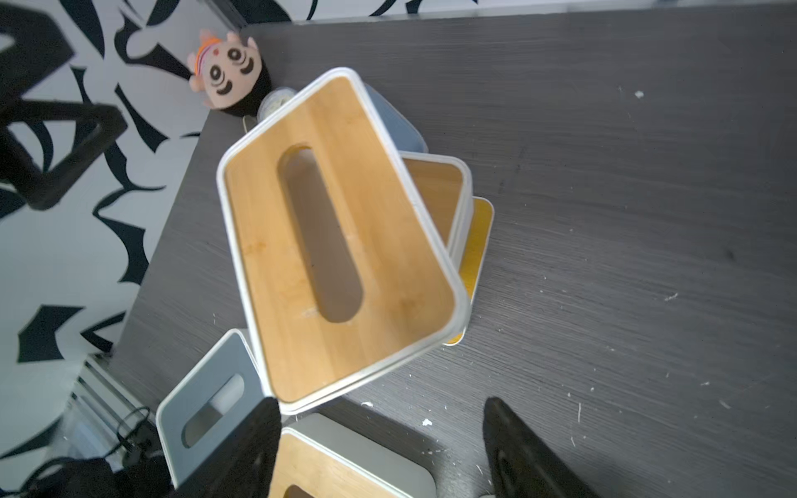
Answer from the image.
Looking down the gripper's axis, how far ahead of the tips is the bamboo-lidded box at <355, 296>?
Close to 6.5 cm.

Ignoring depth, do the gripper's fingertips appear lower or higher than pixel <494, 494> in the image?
In the image, the gripper's fingertips appear higher than pixel <494, 494>.

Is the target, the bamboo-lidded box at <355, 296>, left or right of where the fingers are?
Easy: left.

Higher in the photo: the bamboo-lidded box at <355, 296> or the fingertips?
The bamboo-lidded box at <355, 296> is higher in the photo.

